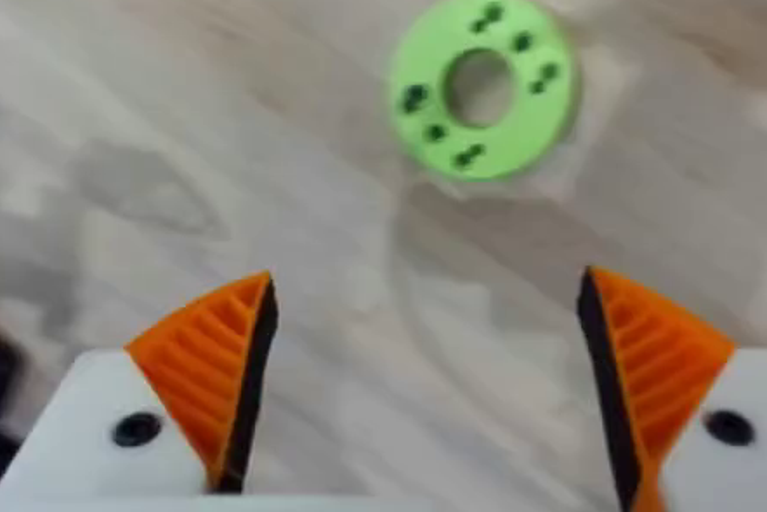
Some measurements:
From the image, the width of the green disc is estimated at 0.088 metres.
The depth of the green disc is 0.295 metres.
